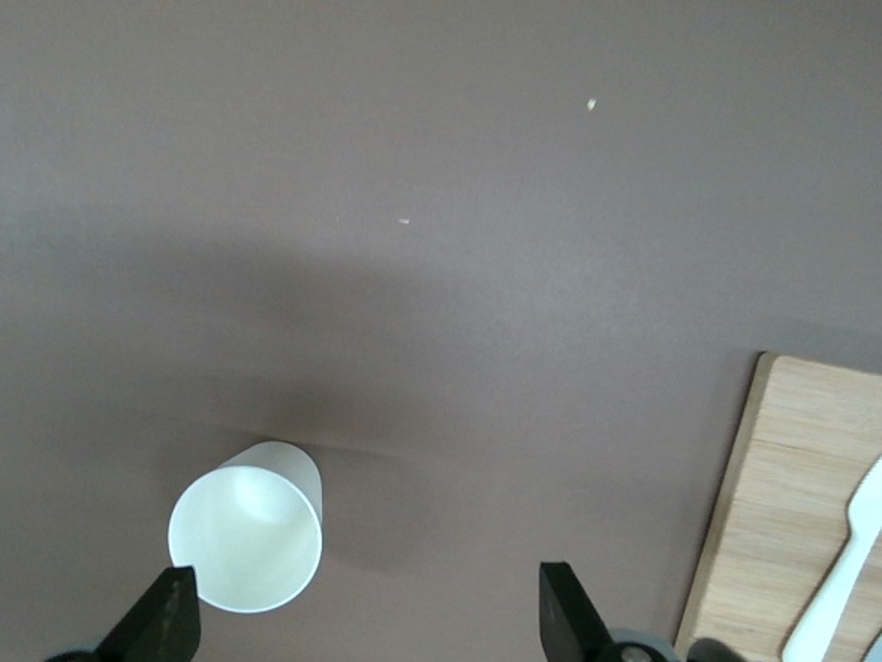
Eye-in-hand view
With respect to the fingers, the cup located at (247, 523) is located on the left.
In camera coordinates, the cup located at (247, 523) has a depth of 36 centimeters.
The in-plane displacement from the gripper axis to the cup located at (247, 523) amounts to 8 centimeters left and 6 centimeters down.
